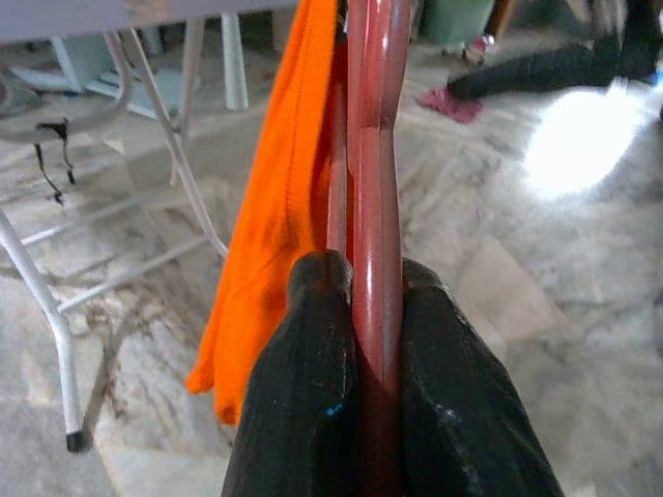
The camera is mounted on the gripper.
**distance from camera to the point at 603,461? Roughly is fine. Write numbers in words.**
thirty-three inches

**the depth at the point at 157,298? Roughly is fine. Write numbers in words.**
thirty-nine inches

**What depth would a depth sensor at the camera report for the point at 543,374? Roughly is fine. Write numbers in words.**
thirty-eight inches

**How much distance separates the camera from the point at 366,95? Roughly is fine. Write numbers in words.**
three inches

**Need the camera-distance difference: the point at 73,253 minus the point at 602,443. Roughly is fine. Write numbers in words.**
seven inches

